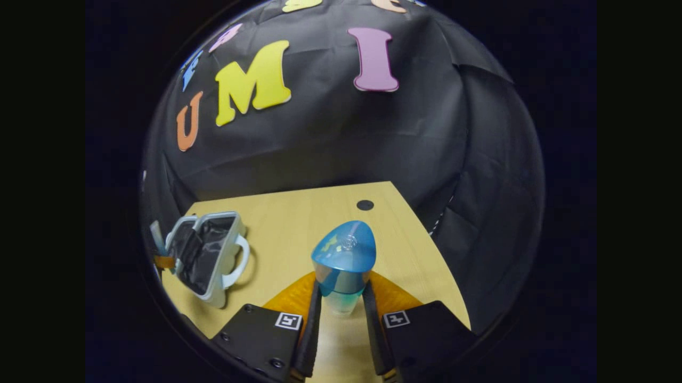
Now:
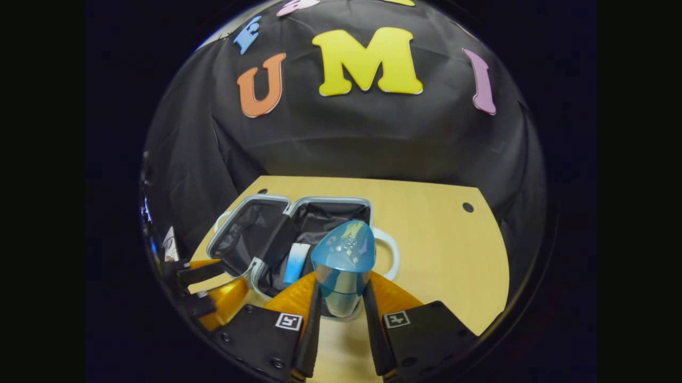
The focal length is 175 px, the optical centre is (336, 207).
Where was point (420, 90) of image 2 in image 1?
[288, 97]
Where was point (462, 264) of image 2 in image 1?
hidden
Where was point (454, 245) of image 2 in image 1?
hidden
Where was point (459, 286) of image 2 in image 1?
hidden
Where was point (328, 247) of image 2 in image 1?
on the gripper
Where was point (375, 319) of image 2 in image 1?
on the gripper
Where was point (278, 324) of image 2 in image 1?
on the gripper
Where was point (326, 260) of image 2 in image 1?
on the gripper
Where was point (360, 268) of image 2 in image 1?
on the gripper
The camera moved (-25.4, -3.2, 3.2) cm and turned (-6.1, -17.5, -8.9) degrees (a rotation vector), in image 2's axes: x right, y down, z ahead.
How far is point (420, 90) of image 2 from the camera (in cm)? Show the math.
In image 1: (288, 97)
Lens distortion: too large to triangulate
Depth: about 42.7 cm
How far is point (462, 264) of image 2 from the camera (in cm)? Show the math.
In image 1: hidden, so can't triangulate
Depth: about 33.5 cm
